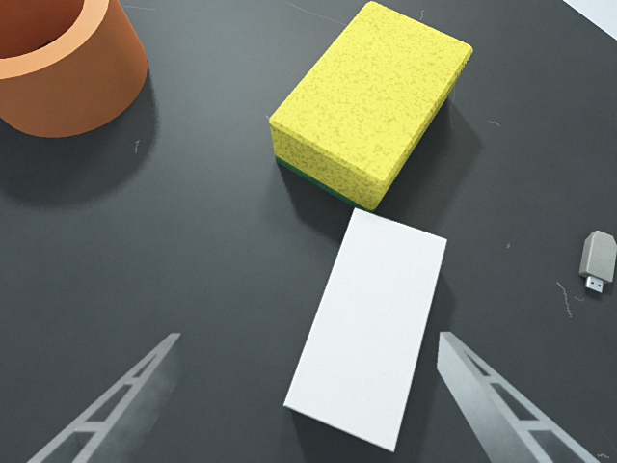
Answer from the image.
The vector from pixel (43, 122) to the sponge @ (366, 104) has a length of 19cm.
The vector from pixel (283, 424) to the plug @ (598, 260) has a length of 19cm.
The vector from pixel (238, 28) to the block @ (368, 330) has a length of 23cm.
